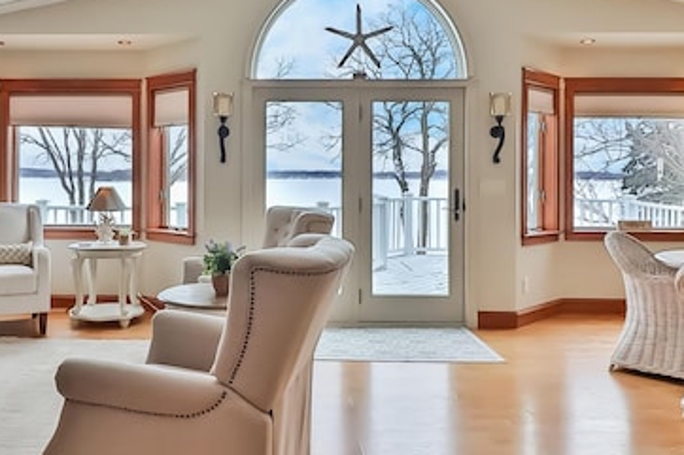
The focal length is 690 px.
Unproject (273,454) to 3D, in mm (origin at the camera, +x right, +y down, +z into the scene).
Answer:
(-214, 677, 2127)

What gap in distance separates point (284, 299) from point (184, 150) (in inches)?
168

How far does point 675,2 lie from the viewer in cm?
576

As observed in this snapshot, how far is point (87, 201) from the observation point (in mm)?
6171

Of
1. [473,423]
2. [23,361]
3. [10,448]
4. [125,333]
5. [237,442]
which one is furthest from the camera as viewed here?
[125,333]

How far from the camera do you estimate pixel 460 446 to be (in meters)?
3.37

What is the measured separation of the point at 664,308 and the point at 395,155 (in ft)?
7.41

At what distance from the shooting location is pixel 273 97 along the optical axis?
5653mm

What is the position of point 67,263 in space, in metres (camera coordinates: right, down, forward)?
(-2.51, 0.33, 6.12)

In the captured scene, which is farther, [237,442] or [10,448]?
[10,448]

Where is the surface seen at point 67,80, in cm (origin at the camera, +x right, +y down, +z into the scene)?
(-252, -135, 603)

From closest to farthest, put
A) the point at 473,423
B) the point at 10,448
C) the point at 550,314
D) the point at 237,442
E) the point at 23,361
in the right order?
1. the point at 237,442
2. the point at 10,448
3. the point at 473,423
4. the point at 23,361
5. the point at 550,314

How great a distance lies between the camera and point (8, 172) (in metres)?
6.04

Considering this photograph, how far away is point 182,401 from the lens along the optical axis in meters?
2.06

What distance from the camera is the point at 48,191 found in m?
6.17

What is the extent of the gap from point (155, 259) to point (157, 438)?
405cm

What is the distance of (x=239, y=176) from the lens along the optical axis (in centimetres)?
563

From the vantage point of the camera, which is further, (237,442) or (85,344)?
(85,344)

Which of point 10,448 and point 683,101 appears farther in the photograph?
point 683,101

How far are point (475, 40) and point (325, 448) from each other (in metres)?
3.74

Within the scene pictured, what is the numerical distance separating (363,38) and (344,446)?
11.6 feet

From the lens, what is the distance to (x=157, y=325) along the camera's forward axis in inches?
109

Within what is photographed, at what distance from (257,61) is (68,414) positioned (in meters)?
4.02
